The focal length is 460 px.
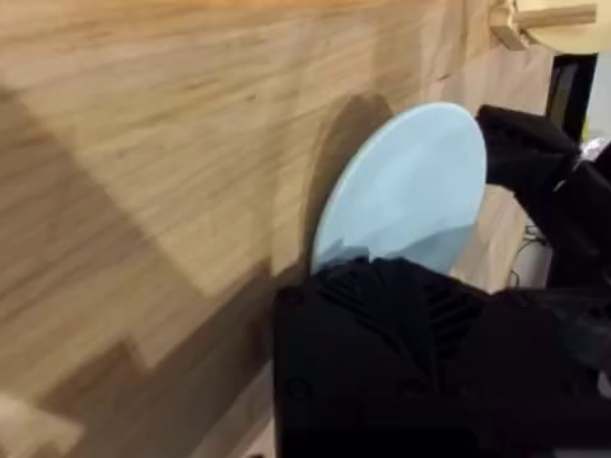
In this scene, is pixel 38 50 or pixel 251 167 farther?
pixel 251 167

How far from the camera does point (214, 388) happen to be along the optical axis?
0.483 feet

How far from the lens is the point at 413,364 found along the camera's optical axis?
0.140 meters

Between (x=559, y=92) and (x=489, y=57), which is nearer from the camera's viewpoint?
(x=489, y=57)

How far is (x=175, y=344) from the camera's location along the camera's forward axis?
0.127 m

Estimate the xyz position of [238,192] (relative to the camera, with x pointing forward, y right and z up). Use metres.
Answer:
(0.141, -0.021, 0.011)

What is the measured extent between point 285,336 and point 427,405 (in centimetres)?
4.8

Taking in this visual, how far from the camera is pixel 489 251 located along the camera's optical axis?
0.635m

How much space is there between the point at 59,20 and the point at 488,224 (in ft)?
1.860

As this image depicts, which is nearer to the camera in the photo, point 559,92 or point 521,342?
point 521,342

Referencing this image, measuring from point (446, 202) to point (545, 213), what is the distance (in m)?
0.125

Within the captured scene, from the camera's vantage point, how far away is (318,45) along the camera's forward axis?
167 millimetres

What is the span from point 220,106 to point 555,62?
1.488 meters

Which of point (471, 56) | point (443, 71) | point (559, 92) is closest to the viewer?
point (443, 71)

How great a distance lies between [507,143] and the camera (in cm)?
27.9

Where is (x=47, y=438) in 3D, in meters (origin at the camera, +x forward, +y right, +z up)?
(0.096, -0.056, -0.046)

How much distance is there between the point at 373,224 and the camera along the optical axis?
197mm

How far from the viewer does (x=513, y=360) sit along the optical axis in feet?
0.475

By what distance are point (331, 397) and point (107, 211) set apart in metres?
0.078

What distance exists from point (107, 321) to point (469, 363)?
104 millimetres

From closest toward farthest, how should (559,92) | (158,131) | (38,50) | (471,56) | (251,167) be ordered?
(38,50), (158,131), (251,167), (471,56), (559,92)

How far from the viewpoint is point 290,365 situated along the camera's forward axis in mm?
135

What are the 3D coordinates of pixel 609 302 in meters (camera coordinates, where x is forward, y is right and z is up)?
(0.215, 0.132, -0.032)
